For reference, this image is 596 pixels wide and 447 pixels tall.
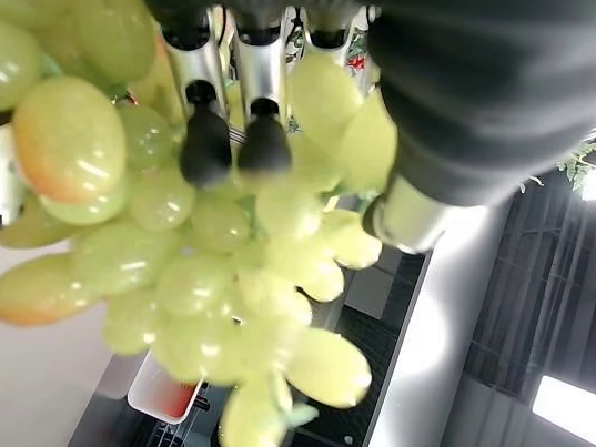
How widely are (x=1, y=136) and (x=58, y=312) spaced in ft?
0.23

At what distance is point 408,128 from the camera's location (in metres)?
0.07

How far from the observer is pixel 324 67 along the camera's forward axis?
0.12 meters

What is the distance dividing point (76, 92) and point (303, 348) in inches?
4.50

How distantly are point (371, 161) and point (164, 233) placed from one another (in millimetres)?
83

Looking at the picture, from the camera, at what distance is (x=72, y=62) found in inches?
4.54

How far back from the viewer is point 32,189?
0.330 ft

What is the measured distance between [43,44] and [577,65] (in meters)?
0.14

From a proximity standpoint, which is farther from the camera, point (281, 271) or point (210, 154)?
point (281, 271)

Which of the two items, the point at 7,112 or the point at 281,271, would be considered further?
the point at 281,271

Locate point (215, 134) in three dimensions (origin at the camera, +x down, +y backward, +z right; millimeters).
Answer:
(-27, -107, -25)

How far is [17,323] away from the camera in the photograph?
0.13 m

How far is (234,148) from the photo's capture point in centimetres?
13.7

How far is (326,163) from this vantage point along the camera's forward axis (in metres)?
0.13

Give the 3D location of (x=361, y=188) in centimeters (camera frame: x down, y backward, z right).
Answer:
(-1.3, -13.1, 2.4)

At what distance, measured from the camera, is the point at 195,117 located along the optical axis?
0.11 m

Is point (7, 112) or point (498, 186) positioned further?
point (7, 112)

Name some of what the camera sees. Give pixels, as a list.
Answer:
- grapes (208, 266)
